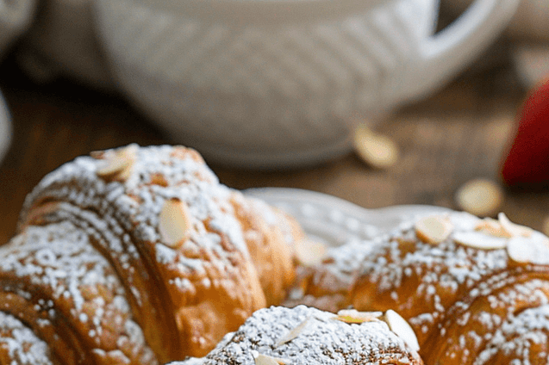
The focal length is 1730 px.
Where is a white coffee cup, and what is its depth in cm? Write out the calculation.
Location: (287, 31)
Edges: (100, 27), (516, 3)
Span in the image = √((516 − 100)² + (27 − 3)²) = 417 px
Physical span ≈ 13.1 cm
Distance from the camera = focal length × physical span ÷ span in the image = 1730 × 13.1 ÷ 417 = 54.3 cm
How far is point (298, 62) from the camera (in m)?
0.529
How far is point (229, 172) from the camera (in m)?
0.565
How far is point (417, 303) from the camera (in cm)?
41.6
